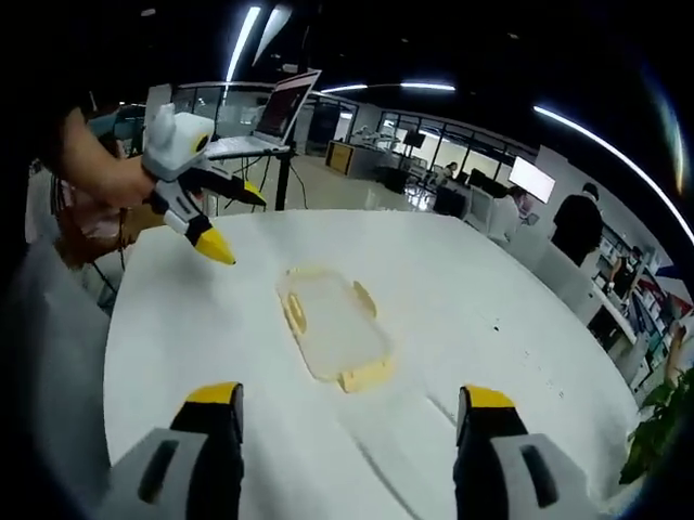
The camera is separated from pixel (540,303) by 20.4 inches.
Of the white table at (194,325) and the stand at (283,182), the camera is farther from the stand.
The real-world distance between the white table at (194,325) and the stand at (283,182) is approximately 25.9 inches.
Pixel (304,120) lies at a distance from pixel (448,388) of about 259.1 inches.
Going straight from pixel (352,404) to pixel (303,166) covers 211.8 inches.
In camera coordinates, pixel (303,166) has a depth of 186.1 inches.
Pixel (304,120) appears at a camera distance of 195.7 inches.
